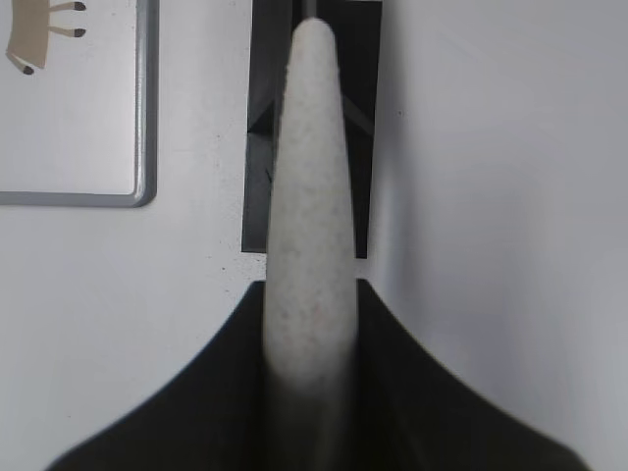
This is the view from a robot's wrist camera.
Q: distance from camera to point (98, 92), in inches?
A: Point (98, 92) sits about 11.7 inches away.
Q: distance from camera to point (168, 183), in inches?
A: Point (168, 183) sits about 12.0 inches away.
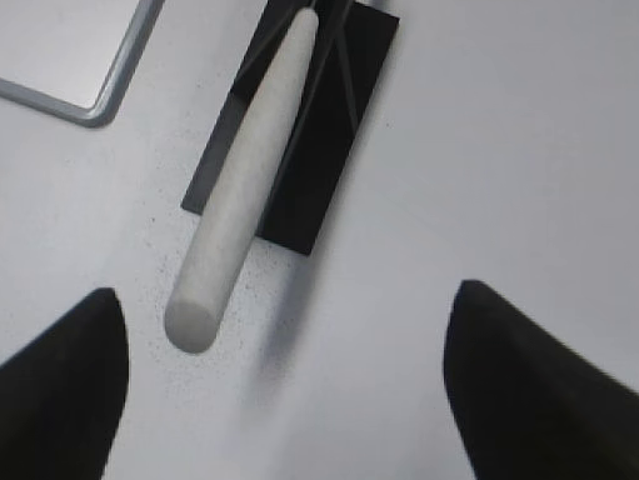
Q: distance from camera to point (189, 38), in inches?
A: Point (189, 38) sits about 14.1 inches away.
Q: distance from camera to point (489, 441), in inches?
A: Point (489, 441) sits about 4.2 inches away.
